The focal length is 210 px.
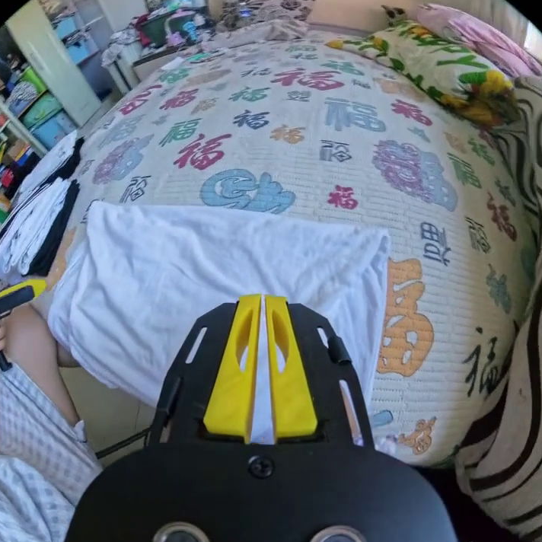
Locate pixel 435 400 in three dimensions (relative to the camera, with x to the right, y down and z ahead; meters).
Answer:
(0.276, 0.198, 0.245)

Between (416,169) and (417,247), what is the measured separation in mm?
224

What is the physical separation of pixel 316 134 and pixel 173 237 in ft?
1.340

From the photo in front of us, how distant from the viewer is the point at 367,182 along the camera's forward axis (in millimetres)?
402

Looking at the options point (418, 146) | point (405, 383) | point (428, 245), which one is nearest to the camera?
point (405, 383)

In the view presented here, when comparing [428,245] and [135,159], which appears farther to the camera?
[135,159]

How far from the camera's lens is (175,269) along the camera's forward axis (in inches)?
13.93

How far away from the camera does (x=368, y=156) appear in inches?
17.00

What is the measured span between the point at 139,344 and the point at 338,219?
1.369ft

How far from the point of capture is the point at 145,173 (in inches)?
18.93

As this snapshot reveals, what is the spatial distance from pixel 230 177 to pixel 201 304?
0.274 metres

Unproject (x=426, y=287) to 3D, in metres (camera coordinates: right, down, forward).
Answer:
(0.273, 0.019, 0.317)

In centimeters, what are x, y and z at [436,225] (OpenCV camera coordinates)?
(33.7, -10.4, 36.1)

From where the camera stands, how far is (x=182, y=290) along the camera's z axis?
341 millimetres

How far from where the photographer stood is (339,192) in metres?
0.396

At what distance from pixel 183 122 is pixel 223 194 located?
0.384 meters

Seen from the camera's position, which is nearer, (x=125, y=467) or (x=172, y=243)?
(x=125, y=467)

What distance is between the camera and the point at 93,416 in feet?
2.491

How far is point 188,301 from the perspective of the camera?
0.333m

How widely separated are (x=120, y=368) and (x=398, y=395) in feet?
1.581

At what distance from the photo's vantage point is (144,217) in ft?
1.293

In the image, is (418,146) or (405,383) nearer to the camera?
(405,383)

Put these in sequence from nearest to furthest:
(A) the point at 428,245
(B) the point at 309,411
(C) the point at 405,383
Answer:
(B) the point at 309,411 → (C) the point at 405,383 → (A) the point at 428,245
